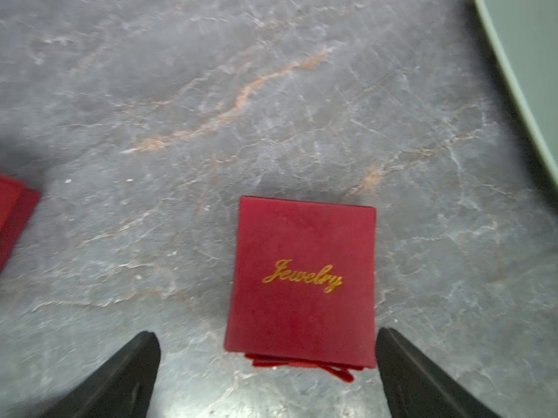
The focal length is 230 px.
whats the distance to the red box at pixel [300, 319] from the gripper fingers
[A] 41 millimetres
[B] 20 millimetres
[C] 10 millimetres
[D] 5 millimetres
A

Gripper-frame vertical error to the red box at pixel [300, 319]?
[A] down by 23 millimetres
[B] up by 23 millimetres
A

